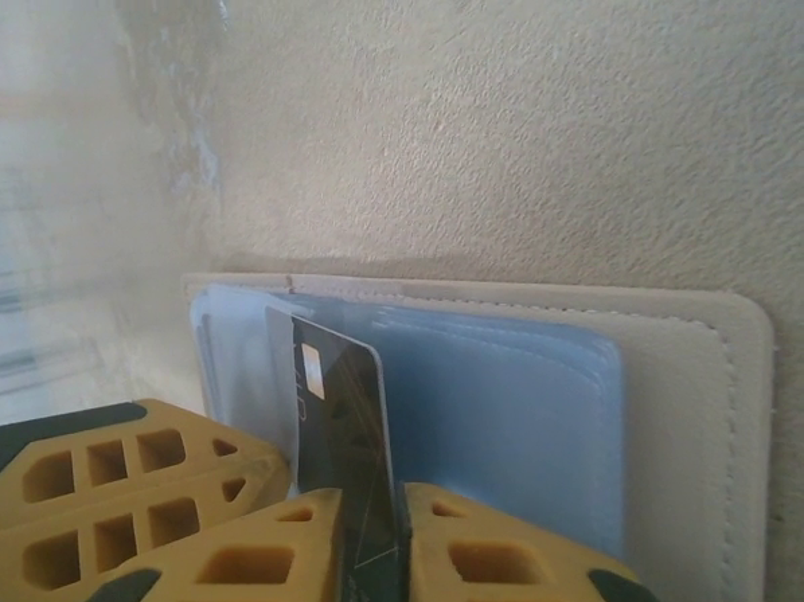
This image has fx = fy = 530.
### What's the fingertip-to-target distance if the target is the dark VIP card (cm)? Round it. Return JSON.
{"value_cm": 2}

